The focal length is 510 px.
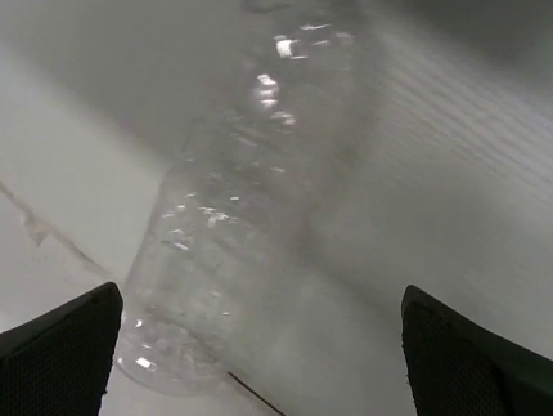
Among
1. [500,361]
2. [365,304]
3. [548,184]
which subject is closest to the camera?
[500,361]

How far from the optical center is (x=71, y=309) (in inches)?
4.77

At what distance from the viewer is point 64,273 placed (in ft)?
0.96

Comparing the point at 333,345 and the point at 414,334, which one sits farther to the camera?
the point at 333,345

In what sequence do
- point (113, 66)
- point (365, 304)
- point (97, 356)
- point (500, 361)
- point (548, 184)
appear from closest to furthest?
1. point (500, 361)
2. point (97, 356)
3. point (548, 184)
4. point (365, 304)
5. point (113, 66)

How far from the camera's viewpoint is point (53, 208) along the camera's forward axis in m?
0.29

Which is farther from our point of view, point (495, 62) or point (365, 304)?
point (365, 304)

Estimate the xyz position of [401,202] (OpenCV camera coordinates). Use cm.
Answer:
(5.7, -0.2, 22.7)

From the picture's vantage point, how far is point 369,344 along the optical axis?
236 millimetres

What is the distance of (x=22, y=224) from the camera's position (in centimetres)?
30.1

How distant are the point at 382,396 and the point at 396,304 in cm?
4.6

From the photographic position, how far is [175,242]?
268 mm

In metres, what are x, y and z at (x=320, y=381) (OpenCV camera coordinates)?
(0.022, 0.086, 0.245)

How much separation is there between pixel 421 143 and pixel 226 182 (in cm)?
9.5

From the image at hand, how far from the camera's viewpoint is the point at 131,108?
273mm

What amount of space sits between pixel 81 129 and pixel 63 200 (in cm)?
4.2

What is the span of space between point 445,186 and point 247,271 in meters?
0.10

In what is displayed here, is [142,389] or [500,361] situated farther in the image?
[142,389]

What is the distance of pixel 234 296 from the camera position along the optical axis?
0.25m

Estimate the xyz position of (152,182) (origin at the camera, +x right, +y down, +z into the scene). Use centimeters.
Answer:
(-6.6, -1.3, 27.1)

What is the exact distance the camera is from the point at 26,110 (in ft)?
0.98

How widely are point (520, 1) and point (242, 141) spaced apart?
0.13 meters

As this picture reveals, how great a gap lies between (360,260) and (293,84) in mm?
85
